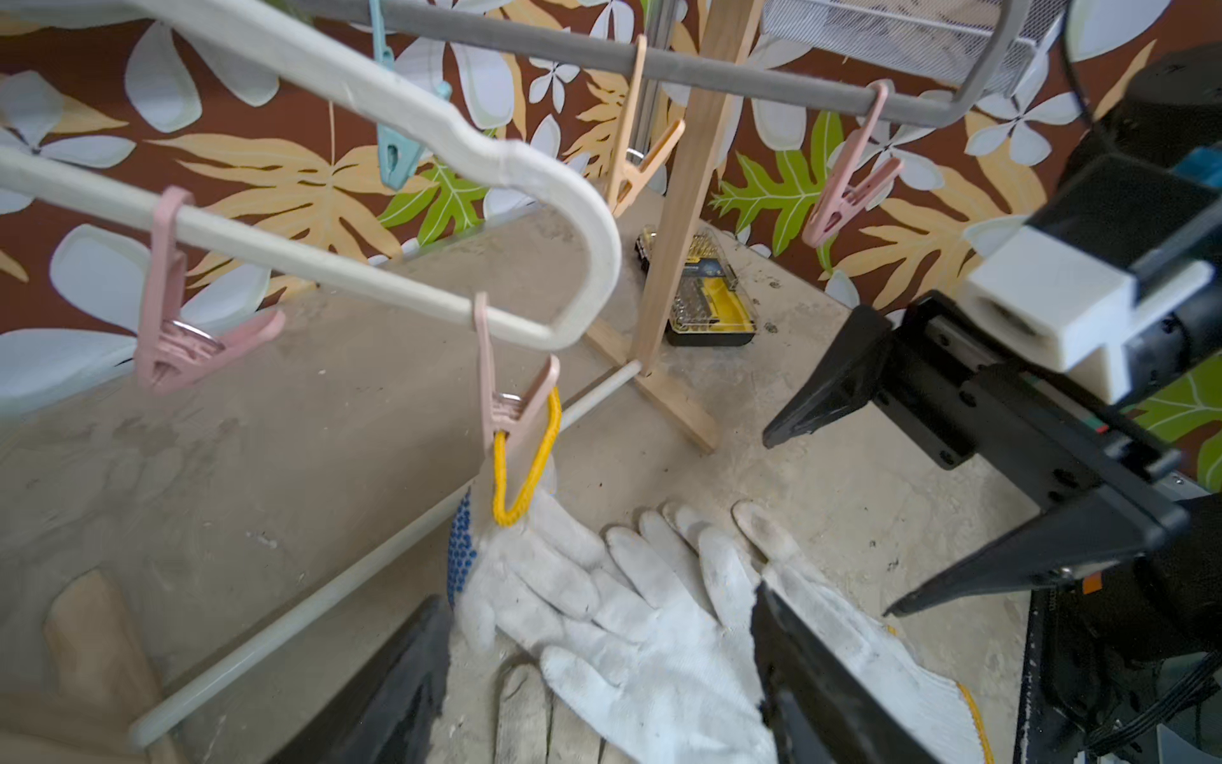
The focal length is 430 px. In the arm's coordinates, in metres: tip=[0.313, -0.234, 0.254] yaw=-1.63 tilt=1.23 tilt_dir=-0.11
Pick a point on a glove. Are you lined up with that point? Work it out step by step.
Glove: pixel (651, 672)
Going straight down, the gripper lands at: (547, 740)
Error right in the picture ≈ 0.064 m
Error up in the picture ≈ 0.032 m
Picture right, in the arm's axes = (cos(yaw), sin(yaw)) = (cos(-1.63), sin(-1.63)) = (-0.059, -0.998)
Picture up, in the arm's axes = (-sin(yaw), cos(yaw)) = (0.998, -0.059)
Move = error right × picture right + error up × picture up = 0.064 × (-0.059, -0.998) + 0.032 × (0.998, -0.059) = (0.028, -0.066) m
Target = tip + move = (0.313, -0.234) + (0.028, -0.066) = (0.341, -0.300) m
Length of the move = √(0.028² + (-0.066)²) = 0.072 m
Lined up (within 0.02 m)? 0.072 ≥ 0.02, so no
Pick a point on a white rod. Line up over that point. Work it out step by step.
White rod: pixel (163, 717)
Going straight down, the gripper lands at: (547, 740)
Error right in the picture ≈ -0.210 m
Error up in the picture ≈ 0.004 m
Picture right, in the arm's axes = (cos(yaw), sin(yaw)) = (cos(-1.63), sin(-1.63)) = (-0.059, -0.998)
Picture up, in the arm's axes = (-sin(yaw), cos(yaw)) = (0.998, -0.059)
Move = error right × picture right + error up × picture up = -0.210 × (-0.059, -0.998) + 0.004 × (0.998, -0.059) = (0.016, 0.209) m
Target = tip + move = (0.313, -0.234) + (0.016, 0.209) = (0.329, -0.025) m
Length of the move = √(0.016² + 0.209²) = 0.210 m
Lined up to begin with (within 0.02 m)? 0.210 ≥ 0.02, so no
